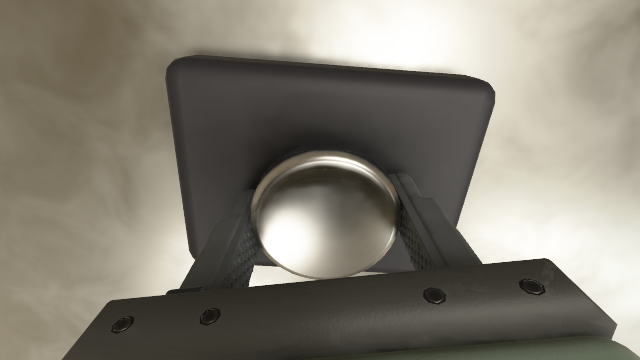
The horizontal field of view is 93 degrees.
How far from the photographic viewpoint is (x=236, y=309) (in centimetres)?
7.0

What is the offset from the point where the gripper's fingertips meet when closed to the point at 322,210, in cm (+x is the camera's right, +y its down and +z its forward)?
(-0.2, 0.3, -3.6)

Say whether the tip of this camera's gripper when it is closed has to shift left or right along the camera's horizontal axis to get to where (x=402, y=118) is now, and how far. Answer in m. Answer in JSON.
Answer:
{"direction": "right", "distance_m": 0.036}

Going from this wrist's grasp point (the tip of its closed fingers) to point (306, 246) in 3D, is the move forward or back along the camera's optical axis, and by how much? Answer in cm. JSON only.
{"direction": "back", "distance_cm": 2.8}

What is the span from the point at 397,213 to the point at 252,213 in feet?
0.201

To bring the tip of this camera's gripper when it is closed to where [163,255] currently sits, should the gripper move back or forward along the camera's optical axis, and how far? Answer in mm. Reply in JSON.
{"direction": "forward", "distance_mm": 62}

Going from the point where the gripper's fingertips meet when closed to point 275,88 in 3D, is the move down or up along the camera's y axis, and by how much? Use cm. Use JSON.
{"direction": "up", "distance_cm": 5.1}

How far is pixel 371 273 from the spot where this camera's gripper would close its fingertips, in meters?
0.099

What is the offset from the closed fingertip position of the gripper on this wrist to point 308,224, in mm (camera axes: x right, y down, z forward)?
(-8, 10, -33)

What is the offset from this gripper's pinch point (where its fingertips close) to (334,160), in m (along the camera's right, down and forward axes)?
(0.003, -0.017, -0.045)

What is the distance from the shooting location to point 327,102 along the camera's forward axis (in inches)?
5.60

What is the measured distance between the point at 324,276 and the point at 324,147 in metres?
0.062

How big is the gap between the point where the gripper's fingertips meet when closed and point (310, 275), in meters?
0.042

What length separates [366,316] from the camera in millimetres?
64

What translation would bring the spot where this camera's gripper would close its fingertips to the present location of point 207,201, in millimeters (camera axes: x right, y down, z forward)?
(-64, 2, 1)

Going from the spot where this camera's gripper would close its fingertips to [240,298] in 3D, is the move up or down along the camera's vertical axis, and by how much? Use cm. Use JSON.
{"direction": "down", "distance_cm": 1.9}

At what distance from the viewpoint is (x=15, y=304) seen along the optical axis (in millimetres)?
248

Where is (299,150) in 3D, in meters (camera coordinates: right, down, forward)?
(-0.008, -0.012, 0.125)

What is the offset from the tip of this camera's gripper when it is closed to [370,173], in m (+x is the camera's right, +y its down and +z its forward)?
(0.017, -0.012, -0.043)

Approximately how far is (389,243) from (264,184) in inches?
2.38
